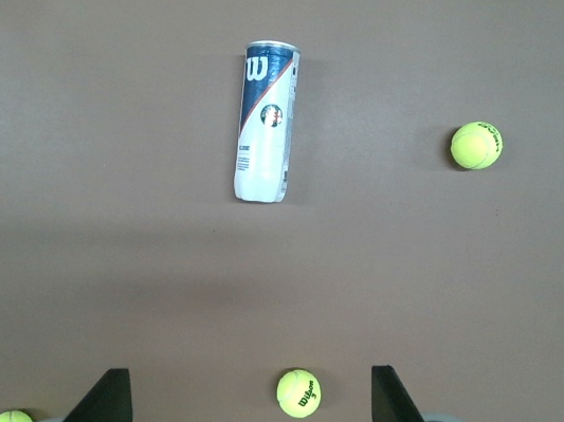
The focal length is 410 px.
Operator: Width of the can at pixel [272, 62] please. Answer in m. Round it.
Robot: ~0.07 m
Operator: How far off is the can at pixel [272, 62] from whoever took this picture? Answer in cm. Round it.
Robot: ~53 cm
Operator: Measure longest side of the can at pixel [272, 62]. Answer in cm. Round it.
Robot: ~21 cm
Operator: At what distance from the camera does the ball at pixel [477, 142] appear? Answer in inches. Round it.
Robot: ~22 in
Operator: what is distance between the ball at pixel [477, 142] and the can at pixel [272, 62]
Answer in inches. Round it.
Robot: ~12 in
